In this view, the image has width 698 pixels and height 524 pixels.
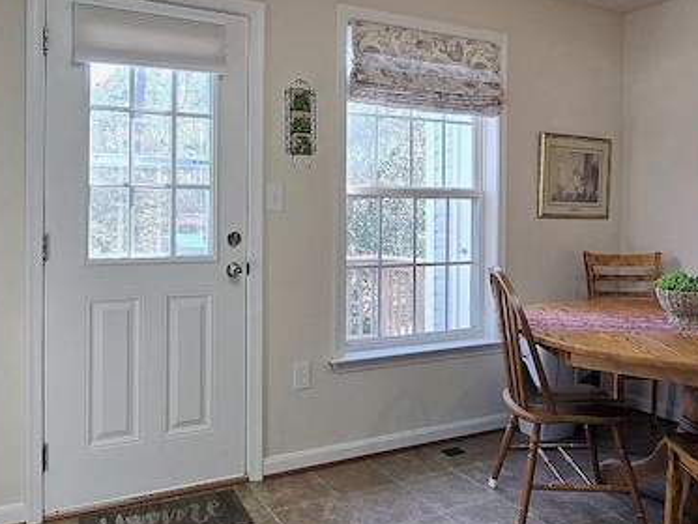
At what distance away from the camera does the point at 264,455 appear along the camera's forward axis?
2.76 m

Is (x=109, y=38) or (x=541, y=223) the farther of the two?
(x=541, y=223)

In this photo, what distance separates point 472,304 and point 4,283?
7.47 feet

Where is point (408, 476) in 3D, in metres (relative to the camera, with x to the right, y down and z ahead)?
(0.26, 0.95, 2.81)

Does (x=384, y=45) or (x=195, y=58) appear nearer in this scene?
(x=195, y=58)

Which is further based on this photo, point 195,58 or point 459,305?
point 459,305

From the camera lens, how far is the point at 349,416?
2.96 meters

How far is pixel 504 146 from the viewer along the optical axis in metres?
3.31

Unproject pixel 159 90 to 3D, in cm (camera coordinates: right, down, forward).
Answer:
(-77, -70, 242)

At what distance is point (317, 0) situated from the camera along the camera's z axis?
8.96ft

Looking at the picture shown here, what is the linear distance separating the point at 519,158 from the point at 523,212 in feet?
0.99

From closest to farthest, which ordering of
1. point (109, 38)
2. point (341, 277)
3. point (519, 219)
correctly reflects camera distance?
1. point (109, 38)
2. point (341, 277)
3. point (519, 219)

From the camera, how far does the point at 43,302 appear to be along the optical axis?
2.28 m

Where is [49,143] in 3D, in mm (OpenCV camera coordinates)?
(-1129, -450, 2235)

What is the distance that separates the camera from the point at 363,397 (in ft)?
9.83

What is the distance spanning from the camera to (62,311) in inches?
91.3

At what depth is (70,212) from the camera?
2298mm

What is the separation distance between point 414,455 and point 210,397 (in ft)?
3.48

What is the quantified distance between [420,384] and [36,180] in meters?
2.00

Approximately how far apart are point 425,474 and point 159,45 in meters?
2.17

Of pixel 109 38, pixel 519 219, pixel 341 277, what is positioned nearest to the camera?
pixel 109 38

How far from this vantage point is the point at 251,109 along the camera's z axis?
2.59 meters

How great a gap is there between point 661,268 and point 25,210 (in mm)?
3318
